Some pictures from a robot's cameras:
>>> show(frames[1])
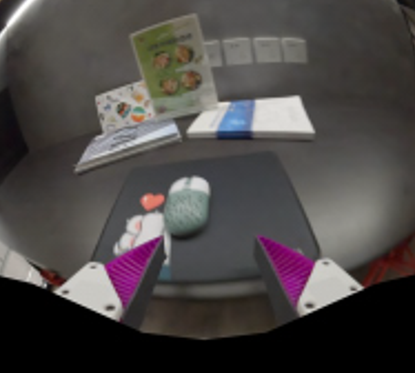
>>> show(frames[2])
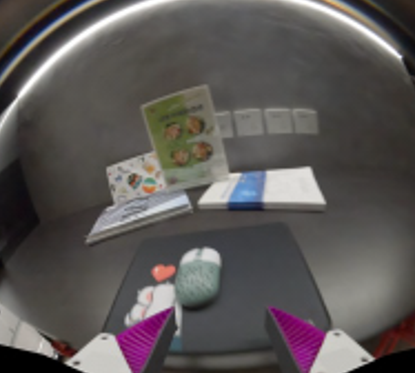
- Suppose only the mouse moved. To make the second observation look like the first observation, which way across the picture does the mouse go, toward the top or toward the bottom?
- Toward the top.
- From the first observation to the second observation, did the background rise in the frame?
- No.
